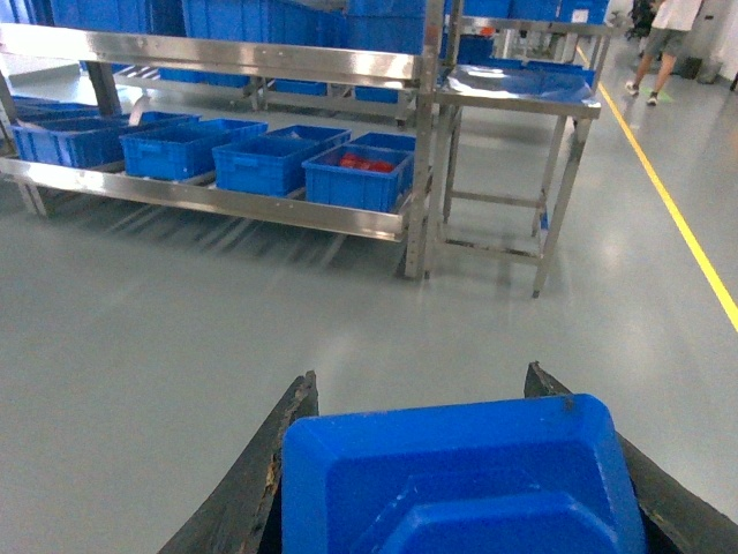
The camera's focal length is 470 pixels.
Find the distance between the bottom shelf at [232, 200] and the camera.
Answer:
1.9 meters
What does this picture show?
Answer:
It shows a gripper's view of an indoor work area with metal racks of blue bins on a grey floor.
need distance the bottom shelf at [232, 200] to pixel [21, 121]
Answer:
1.1 meters
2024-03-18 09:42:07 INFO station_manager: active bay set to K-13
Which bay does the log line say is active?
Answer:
K-13
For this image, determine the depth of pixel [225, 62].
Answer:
1.6 meters
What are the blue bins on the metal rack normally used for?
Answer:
Holding and storing items
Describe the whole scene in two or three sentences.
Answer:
This is an indoor space with a smooth grey floor and a yellow line running along the right side. Metal racks hold rows of blue bins, and a small metal table stands at the end of them. Black gripper fingers and a blue object are close to the camera at the bottom, and a person's legs can be seen in the background.
